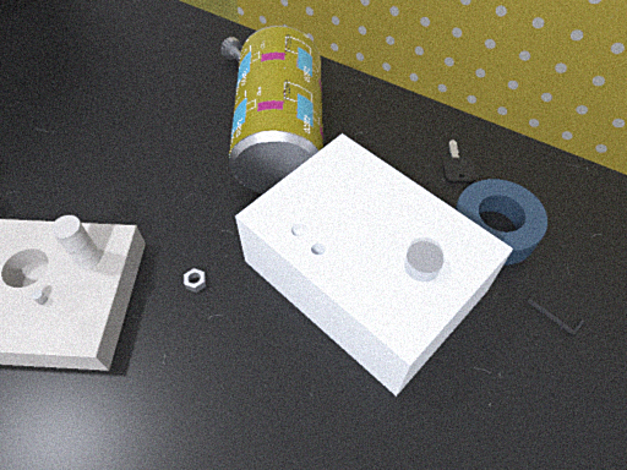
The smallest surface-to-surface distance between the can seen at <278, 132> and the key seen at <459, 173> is 10 cm.
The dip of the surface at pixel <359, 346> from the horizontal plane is 90°.
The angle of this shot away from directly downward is 34°.
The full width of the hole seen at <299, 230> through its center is 1 cm.
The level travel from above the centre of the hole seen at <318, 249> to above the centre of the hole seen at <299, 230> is 2 cm.
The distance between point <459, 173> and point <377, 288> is 16 cm.
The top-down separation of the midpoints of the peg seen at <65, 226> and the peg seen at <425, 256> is 21 cm.
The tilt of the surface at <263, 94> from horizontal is 13°.
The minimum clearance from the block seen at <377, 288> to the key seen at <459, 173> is 6 cm.
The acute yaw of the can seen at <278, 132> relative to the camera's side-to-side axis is 89°.
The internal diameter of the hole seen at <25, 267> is 3 cm.
